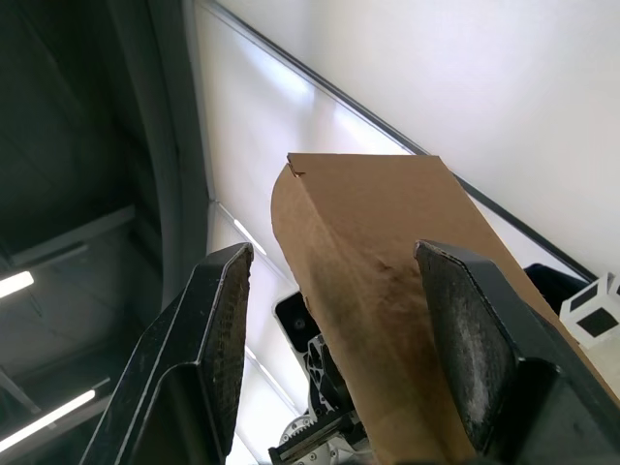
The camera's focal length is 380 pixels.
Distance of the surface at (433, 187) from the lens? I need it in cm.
14.2
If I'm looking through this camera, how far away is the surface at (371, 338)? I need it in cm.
9.6
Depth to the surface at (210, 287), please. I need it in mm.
74
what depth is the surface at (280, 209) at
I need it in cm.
13.3
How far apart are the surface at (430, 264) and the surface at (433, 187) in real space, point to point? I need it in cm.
6.0
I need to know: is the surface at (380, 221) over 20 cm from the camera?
no
